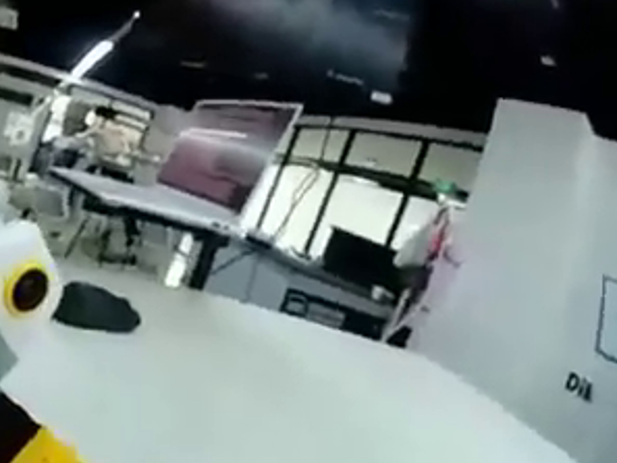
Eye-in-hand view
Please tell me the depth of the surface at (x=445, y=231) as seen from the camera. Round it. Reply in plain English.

The photo places the surface at (x=445, y=231) at a depth of 2.8 m.

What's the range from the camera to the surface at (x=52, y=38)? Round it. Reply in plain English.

In this image, the depth of the surface at (x=52, y=38) is roughly 4.2 m.

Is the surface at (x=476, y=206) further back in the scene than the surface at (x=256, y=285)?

Yes.

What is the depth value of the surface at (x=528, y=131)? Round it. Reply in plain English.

Relative to the camera, the surface at (x=528, y=131) sits at a depth of 2.8 m.

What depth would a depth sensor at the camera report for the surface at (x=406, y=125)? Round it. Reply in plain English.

From the lens, the surface at (x=406, y=125) is about 4.3 m away.

